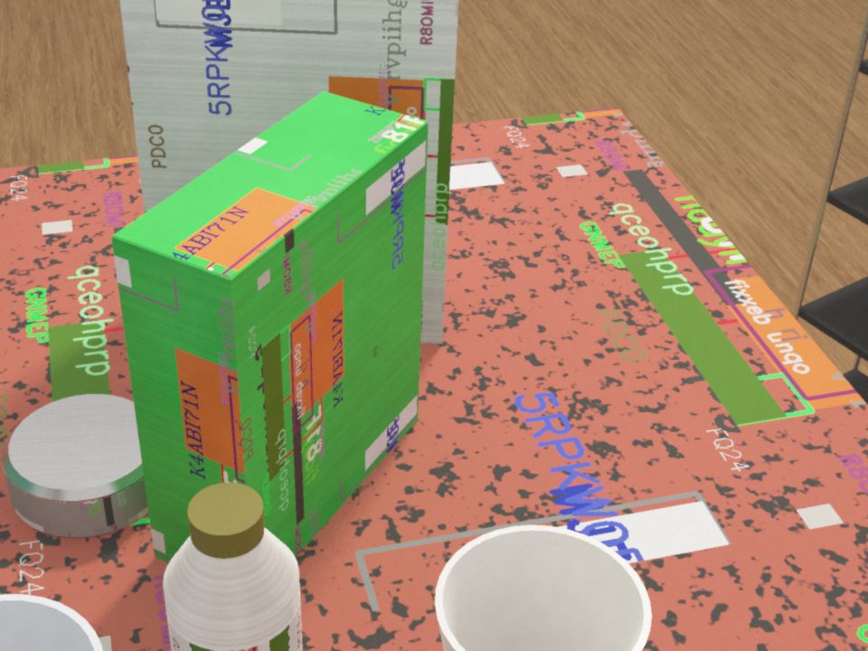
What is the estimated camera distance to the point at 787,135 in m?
2.960

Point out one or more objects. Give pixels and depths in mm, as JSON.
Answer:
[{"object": "box", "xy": [279, 318], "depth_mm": 574}, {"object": "bottle", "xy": [231, 579], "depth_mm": 514}]

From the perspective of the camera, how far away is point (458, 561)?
22.13 inches

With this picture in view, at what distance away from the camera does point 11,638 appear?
1.700 ft

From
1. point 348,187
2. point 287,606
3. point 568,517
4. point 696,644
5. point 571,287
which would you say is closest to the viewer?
point 287,606

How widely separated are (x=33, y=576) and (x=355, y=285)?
223 mm

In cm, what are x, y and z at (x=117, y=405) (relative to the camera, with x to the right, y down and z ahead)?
(-17.5, 4.4, 71.1)

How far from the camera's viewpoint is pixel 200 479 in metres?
0.611

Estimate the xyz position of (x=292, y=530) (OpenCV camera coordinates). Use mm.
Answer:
(-72, 104, 656)

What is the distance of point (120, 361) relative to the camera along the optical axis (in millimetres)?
799

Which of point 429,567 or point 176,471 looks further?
point 429,567

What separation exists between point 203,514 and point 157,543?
16.0 centimetres

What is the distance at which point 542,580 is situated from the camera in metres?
0.590

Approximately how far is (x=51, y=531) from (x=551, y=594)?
0.266 meters

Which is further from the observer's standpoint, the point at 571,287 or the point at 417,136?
the point at 571,287

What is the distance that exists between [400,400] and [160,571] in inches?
6.39

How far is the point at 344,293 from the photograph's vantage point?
624mm

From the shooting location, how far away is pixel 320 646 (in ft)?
2.050
